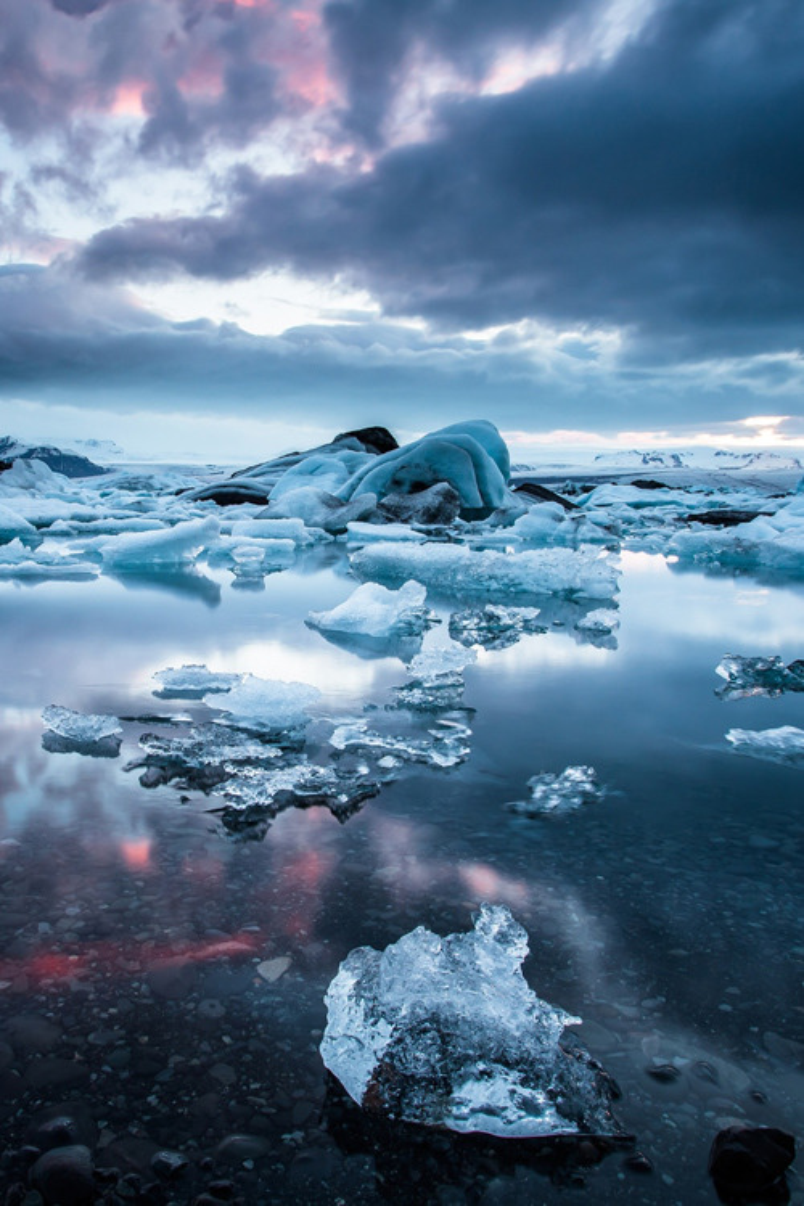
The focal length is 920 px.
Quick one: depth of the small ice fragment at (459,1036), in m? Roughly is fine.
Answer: 1.4 metres
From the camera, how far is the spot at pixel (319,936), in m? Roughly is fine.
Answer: 1.5 metres
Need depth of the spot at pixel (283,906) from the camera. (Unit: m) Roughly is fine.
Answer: 1.5 metres
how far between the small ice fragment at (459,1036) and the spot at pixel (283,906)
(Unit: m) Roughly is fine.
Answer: 0.3 metres
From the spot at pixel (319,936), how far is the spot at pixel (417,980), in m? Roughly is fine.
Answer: 0.2 metres
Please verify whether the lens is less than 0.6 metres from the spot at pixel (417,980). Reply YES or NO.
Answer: NO
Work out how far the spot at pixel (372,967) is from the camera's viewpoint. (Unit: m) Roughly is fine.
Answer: 1.4 metres
